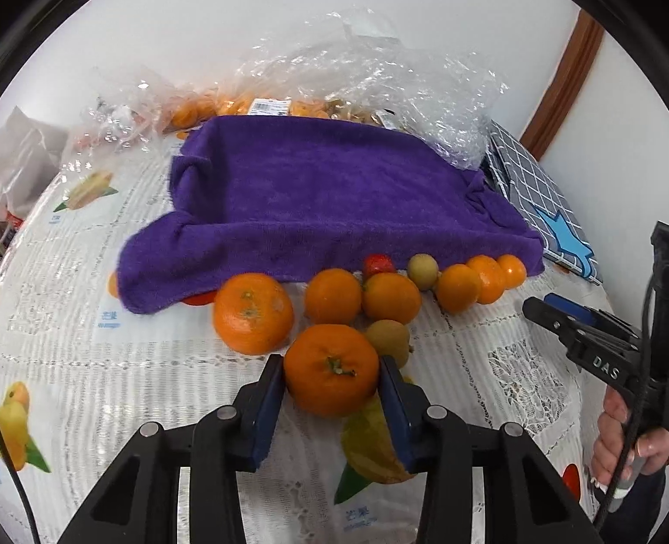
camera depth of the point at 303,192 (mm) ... 224
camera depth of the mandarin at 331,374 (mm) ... 95
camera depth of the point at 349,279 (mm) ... 145
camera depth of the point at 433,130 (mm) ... 335
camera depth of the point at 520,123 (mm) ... 491
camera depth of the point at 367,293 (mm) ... 147
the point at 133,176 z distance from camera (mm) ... 206
